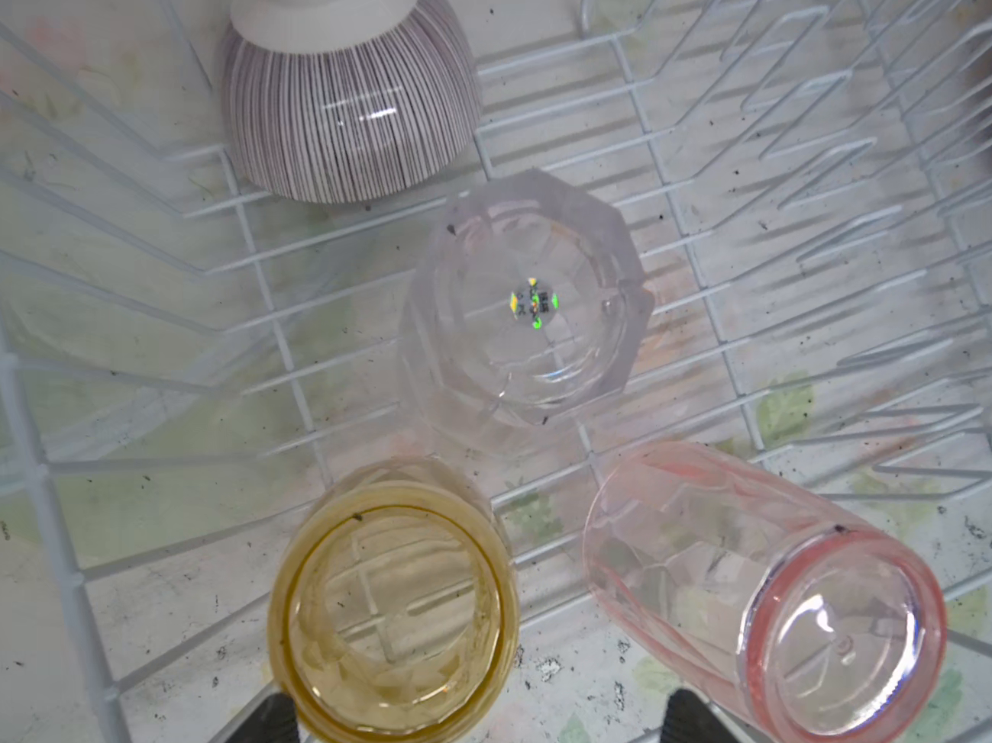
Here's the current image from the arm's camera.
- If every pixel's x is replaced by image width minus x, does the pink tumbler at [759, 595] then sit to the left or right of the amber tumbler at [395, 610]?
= left
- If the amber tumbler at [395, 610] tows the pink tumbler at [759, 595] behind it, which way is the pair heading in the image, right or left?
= left
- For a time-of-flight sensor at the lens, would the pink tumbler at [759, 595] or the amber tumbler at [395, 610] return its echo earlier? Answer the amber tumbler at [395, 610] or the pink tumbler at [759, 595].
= the pink tumbler
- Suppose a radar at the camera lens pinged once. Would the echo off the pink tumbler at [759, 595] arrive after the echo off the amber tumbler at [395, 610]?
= no
